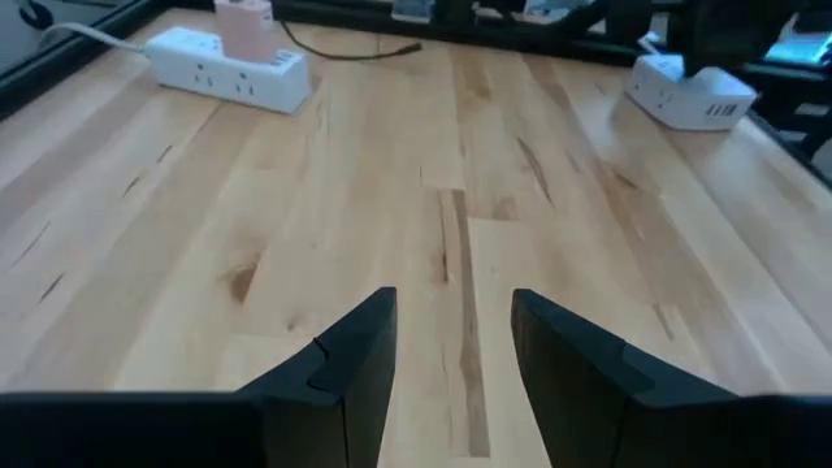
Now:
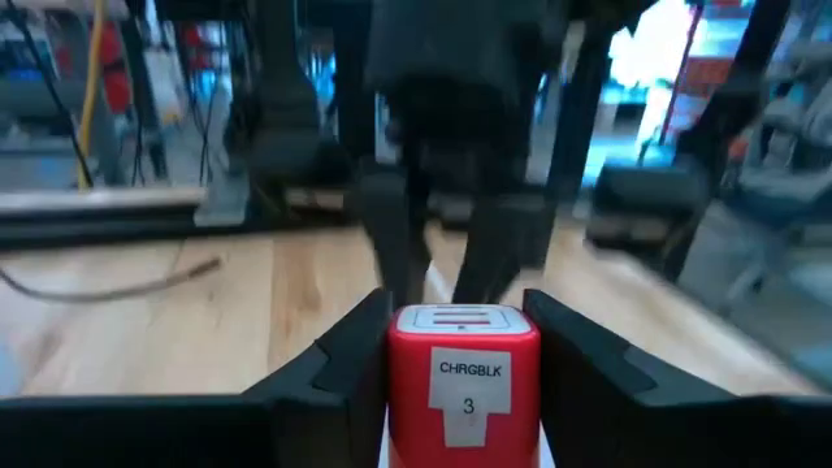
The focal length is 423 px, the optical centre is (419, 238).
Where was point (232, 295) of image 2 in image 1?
[424, 75]
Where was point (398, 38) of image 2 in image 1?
moved
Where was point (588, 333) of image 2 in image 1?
on the gripper
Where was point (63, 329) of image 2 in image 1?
[317, 71]
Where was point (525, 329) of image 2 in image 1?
moved
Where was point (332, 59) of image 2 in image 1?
out of view
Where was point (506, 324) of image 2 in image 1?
moved
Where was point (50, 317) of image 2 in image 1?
[307, 62]
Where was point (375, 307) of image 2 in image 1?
on the gripper
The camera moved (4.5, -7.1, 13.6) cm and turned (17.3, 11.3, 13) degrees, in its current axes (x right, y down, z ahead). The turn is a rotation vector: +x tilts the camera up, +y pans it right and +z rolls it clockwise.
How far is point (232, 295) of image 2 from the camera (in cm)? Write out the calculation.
Match in image 1: (424, 75)
Lens distortion: small
With the camera's turn undone = (424, 75) rotated by (-17.3, -11.3, -13) degrees = (321, 220)
Shift in x = 321 - 232 = 89 px
Pixels from centre = 321 - 419 = -98 px
Depth = (focal length * move right - pixels from centre * move ahead) / shift = (423 * 4.5 - (-98) * 13.6) / 89 = (1903.5 - (-1332.8)) / 89 = 3236.3 / 89 = 36.4 cm
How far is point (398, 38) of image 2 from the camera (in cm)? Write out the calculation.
Match in image 1: it moved, so can't triangulate
Depth: about 13.9 cm
